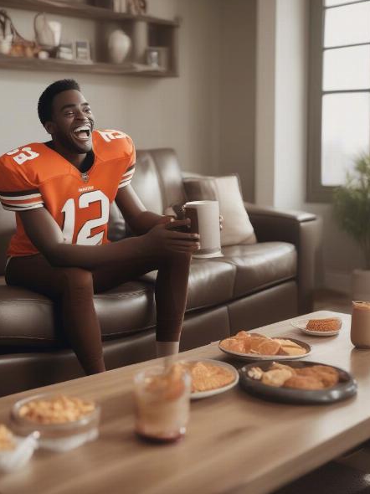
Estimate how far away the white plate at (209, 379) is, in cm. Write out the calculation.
Edge pixels: (190, 379), (238, 379)
Real size ~ 10.4 cm
Size in pixels = 238 - 190 = 48 px
Focal length ~ 660 px
Distance = focal length * real size / size in pixels = 660 * 10.4 / 48 = 143.0 cm
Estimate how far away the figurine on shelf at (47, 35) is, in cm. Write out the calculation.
Edge pixels: (50, 18), (50, 56)
Real size ~ 19.9 cm
Size in pixels = 56 - 18 = 38 px
Distance = focal length * real size / size in pixels = 660 * 19.9 / 38 = 345.6 cm
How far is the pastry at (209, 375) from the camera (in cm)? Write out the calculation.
Edge pixels: (191, 379), (236, 373)
Real size ~ 10.1 cm
Size in pixels = sqrt((236 - 191)**2 + (379 - 373)**2) = 45 px
Distance = focal length * real size / size in pixels = 660 * 10.1 / 45 = 148.1 cm
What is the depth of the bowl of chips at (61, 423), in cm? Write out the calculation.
Edge pixels: (10, 418), (99, 427)
Real size ~ 15.9 cm
Size in pixels = sqrt((99 - 10)**2 + (427 - 418)**2) = 89 px
Distance = focal length * real size / size in pixels = 660 * 15.9 / 89 = 117.9 cm
